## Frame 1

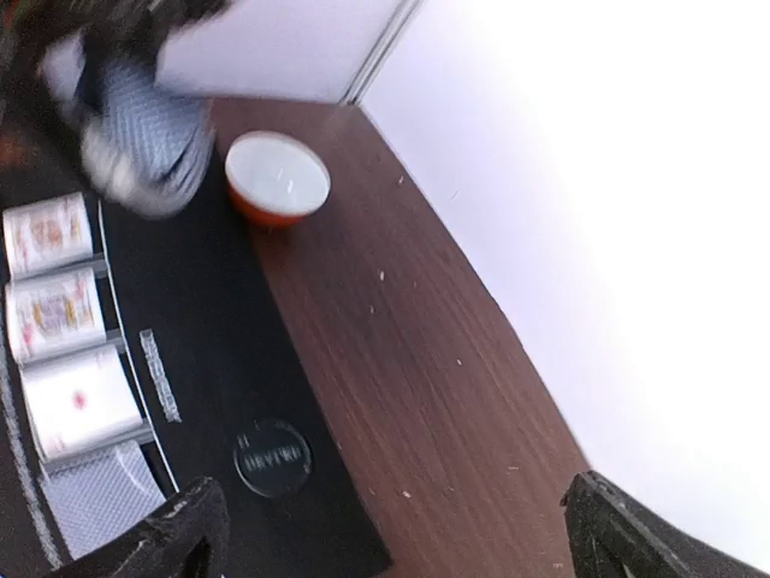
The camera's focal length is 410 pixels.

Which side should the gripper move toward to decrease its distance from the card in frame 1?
left
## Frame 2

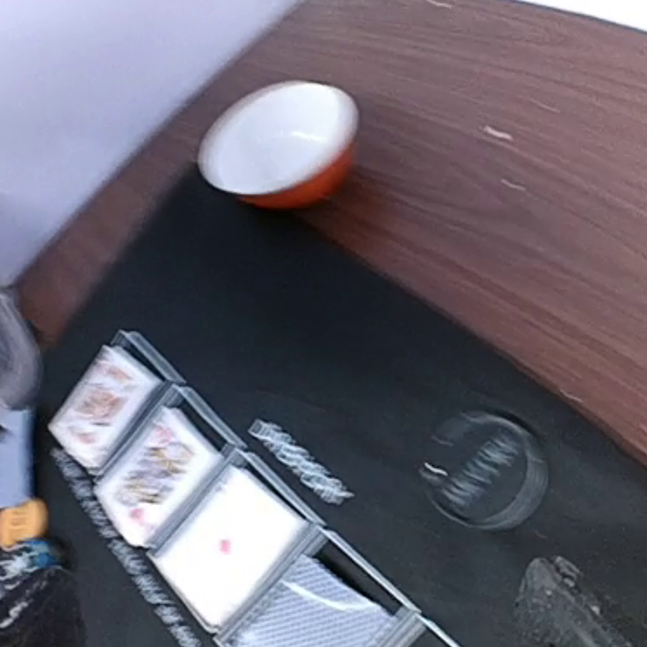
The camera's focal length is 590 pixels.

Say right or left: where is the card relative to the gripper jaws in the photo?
left
